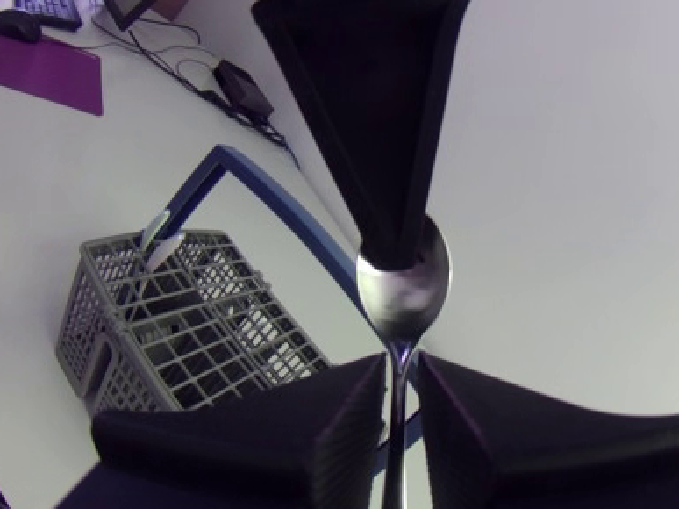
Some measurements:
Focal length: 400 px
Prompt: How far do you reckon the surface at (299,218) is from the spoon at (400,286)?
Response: I get 11.7 centimeters.

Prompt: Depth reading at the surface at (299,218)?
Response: The depth is 22.2 centimeters.

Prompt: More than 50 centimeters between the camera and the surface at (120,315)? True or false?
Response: false

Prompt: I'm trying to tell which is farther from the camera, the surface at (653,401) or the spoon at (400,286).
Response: Probably the surface at (653,401).

